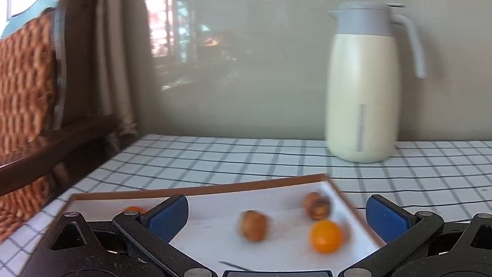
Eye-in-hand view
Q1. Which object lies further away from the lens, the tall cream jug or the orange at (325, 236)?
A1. The tall cream jug

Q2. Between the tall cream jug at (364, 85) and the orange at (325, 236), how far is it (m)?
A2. Around 0.262 m

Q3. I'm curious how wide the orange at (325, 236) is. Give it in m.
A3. Around 0.034 m

